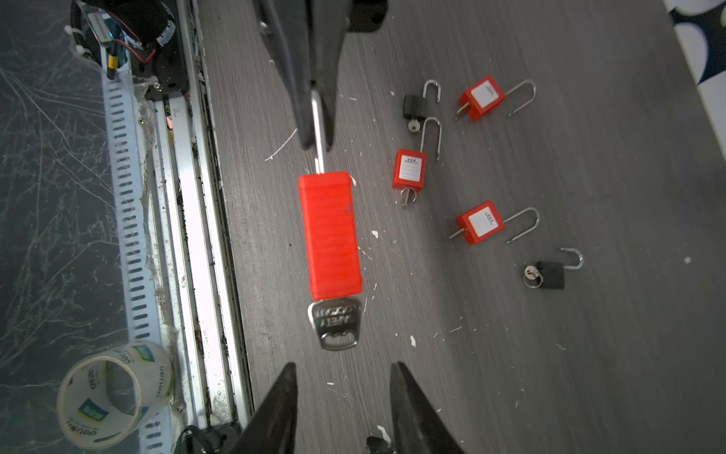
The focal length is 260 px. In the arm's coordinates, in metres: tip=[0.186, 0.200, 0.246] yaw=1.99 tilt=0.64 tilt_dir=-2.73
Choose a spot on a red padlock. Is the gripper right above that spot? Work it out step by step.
Red padlock: at (480, 100)
Going straight down, the gripper lands at: (343, 304)
Offset right in the picture ≈ 0.188 m
Offset up in the picture ≈ 0.252 m
Picture right, in the arm's axes = (cos(yaw), sin(yaw)) = (cos(1.99), sin(1.99)) = (-0.407, 0.913)
Picture up, in the arm's axes = (-sin(yaw), cos(yaw)) = (-0.913, -0.407)
Move = offset right · picture right + offset up · picture up = 0.188 · (-0.407, 0.913) + 0.252 · (-0.913, -0.407) = (-0.307, 0.069) m
New position = tip + move = (0.186, 0.200) + (-0.307, 0.069) = (-0.121, 0.269) m
Distance to move = √((-0.307)² + 0.069²) = 0.315 m
Lined up (within 0.02 m)? 0.315 ≥ 0.02, so no
